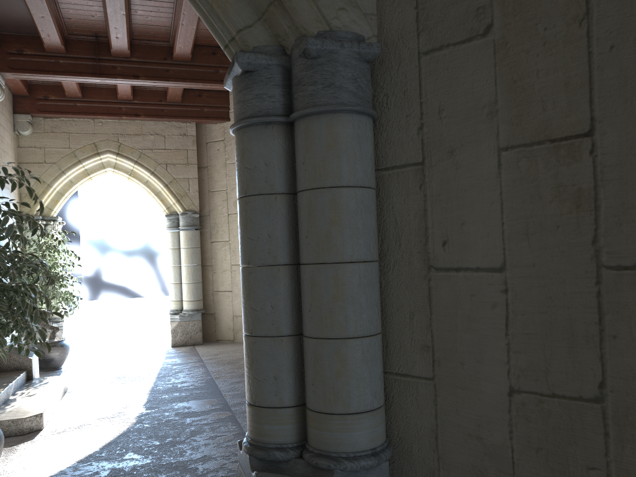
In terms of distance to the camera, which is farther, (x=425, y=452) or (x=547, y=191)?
(x=425, y=452)

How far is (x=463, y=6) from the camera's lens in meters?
1.61

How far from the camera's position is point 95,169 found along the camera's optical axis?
23.1 ft

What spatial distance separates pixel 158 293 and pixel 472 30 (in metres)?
8.01

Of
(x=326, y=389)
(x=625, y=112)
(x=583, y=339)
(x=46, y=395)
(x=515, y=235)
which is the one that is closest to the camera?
(x=625, y=112)

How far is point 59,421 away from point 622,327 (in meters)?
3.74

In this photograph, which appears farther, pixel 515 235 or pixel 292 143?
pixel 292 143

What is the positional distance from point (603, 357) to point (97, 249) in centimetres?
839

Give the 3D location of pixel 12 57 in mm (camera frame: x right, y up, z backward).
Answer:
(-2868, 1942, -5170)

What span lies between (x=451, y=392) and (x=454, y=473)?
0.25 m

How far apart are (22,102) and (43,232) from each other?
455 cm

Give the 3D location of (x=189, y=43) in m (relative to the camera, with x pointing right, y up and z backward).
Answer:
(-1.22, 2.08, -5.20)

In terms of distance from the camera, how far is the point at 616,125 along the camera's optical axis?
4.40 ft

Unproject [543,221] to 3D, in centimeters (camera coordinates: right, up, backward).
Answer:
(60, 11, -147)

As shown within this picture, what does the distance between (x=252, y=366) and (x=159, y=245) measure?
750 centimetres

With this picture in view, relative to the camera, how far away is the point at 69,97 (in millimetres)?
6681

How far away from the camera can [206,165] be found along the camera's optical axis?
24.5ft

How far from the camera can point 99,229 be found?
28.4 feet

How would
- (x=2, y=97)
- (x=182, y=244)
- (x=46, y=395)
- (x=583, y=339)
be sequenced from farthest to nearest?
(x=182, y=244) → (x=2, y=97) → (x=46, y=395) → (x=583, y=339)

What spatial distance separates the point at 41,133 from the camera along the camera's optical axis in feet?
22.0

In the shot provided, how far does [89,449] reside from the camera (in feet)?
10.7

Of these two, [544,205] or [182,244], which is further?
[182,244]

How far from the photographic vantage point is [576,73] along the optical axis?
140cm
